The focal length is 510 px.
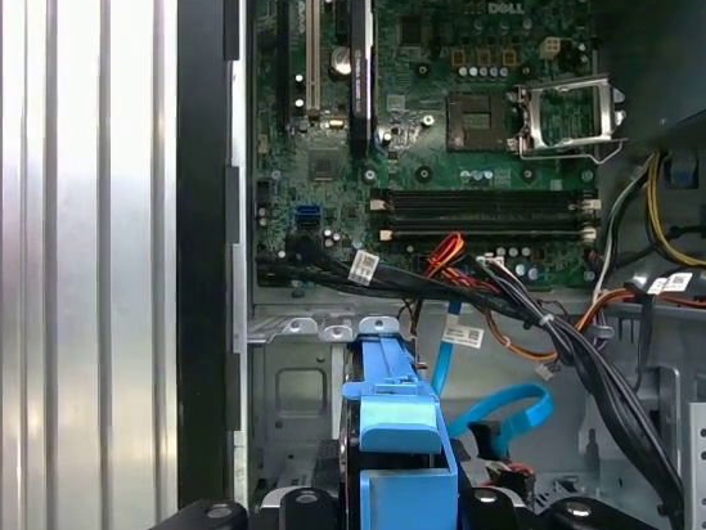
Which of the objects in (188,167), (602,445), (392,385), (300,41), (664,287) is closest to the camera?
(392,385)

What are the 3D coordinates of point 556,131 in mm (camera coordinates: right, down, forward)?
(146, -95, 365)

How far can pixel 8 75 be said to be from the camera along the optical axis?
37.5cm

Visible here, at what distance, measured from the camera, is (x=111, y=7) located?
38.0 cm

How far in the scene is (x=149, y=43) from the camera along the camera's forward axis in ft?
1.25

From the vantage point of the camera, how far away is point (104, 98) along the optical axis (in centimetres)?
37.9

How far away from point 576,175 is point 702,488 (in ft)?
0.72

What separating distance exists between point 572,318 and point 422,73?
0.678ft

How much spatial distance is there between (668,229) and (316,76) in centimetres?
28.0

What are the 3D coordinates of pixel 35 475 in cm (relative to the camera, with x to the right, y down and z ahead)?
(-23.3, 15.4, 37.0)

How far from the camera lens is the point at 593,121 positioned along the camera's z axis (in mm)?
362

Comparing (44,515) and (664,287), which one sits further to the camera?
(44,515)

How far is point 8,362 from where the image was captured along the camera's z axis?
14.62 inches

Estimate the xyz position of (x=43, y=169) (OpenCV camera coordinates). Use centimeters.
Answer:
(-22.9, -7.1, 37.5)

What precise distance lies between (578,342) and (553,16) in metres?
0.24

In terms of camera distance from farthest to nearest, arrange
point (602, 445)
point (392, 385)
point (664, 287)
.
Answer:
point (602, 445), point (664, 287), point (392, 385)

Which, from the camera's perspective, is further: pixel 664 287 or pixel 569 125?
pixel 569 125

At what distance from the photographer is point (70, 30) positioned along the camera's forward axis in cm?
37.8

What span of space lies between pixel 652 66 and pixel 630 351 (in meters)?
0.18

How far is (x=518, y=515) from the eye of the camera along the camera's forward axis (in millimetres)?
111

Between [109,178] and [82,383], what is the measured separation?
0.501 ft

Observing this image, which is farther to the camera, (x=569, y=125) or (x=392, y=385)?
(x=569, y=125)

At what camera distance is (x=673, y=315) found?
0.895 feet
